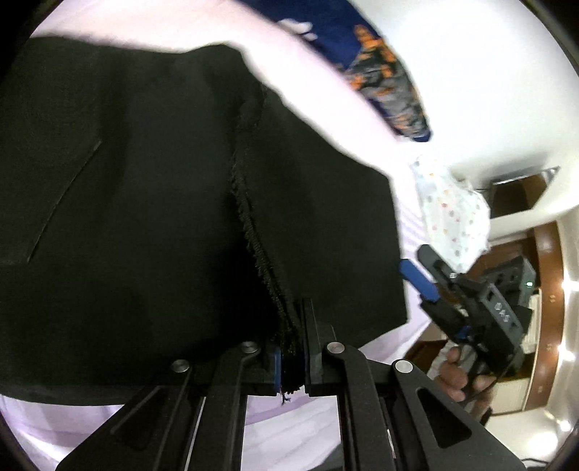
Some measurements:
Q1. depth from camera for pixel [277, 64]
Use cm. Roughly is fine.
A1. Around 21 cm.

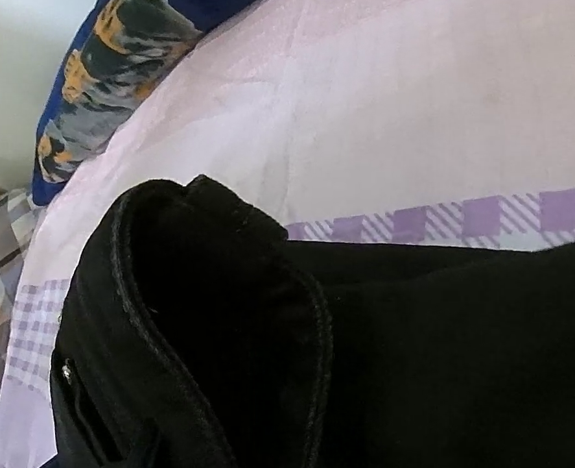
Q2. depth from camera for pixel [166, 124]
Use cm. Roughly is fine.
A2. Around 33 cm.

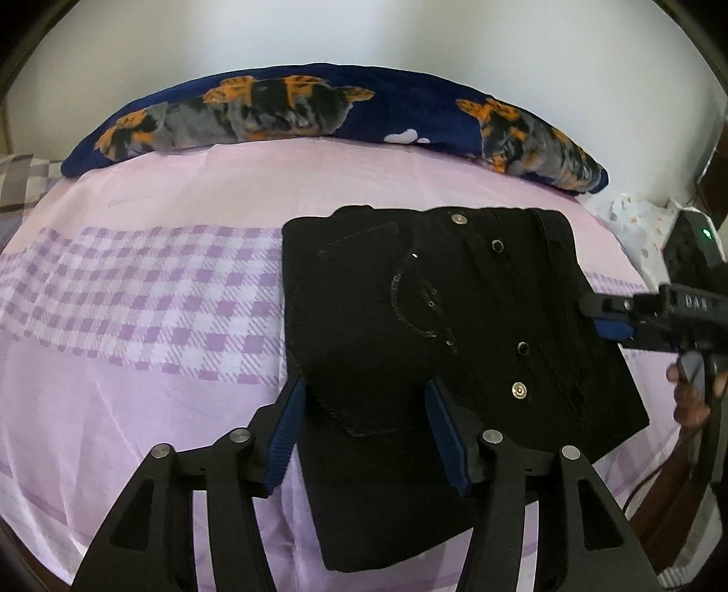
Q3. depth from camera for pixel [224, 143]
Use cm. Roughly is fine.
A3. Around 31 cm.

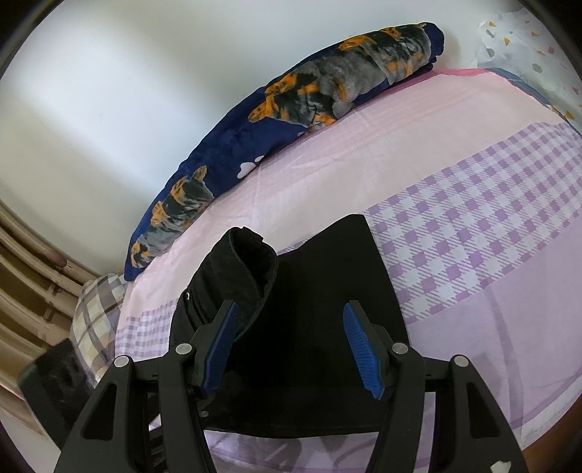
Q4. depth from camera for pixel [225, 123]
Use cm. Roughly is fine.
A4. Around 39 cm.

